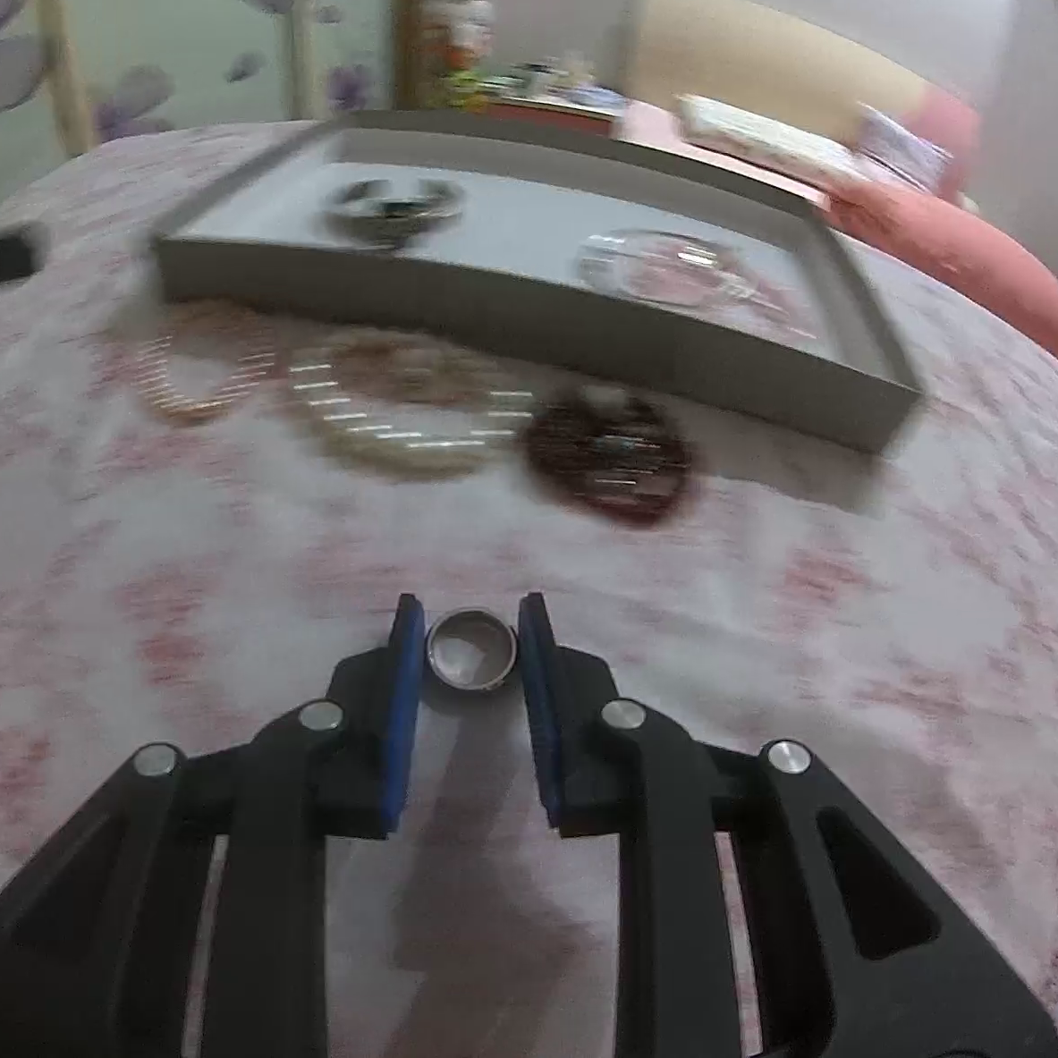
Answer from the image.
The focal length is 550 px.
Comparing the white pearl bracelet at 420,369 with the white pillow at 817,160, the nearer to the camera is the white pearl bracelet.
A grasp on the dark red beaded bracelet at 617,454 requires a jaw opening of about 5 cm.
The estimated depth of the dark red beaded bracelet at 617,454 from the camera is 16 cm.
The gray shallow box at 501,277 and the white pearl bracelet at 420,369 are 4 cm apart.
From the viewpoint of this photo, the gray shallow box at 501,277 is 17 cm away.
